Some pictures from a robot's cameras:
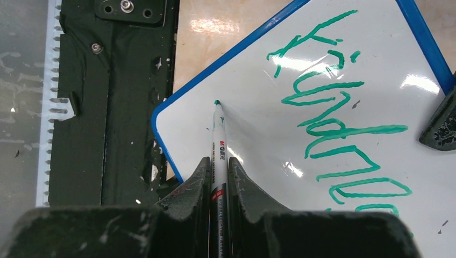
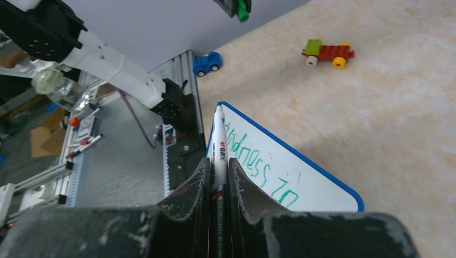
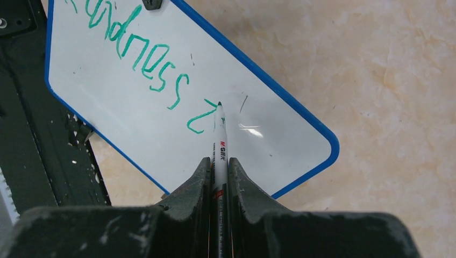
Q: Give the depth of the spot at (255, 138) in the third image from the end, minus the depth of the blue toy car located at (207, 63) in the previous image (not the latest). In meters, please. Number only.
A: -0.545
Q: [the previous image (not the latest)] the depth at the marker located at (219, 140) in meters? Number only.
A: 0.147
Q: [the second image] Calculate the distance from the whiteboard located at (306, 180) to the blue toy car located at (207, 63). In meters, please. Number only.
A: 0.516
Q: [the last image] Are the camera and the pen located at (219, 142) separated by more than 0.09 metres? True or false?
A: True.
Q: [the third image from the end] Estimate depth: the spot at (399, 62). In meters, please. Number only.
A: 0.121
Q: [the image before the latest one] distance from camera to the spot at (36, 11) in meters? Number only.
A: 0.350
